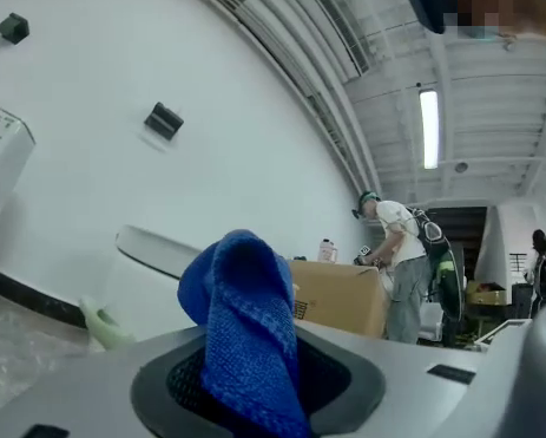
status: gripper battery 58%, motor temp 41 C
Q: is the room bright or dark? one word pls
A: Bright
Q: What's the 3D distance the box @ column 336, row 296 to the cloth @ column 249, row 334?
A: About 70.2cm.
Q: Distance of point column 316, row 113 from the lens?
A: Roughly 212.1cm.
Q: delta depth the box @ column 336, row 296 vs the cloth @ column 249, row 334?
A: Looks like 59.4cm.
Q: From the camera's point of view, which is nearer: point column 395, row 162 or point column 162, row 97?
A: Looks like point column 162, row 97.
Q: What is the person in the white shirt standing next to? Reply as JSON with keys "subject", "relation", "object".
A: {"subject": "person in white shirt", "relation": "next to", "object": "cardboard box"}
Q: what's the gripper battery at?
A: Battery is at 58%
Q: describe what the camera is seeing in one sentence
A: A tilted wide-angle view of a white-walled workshop, with a blue cloth bunched up in the foreground and a person wearing a backpack standing by a cardboard box.
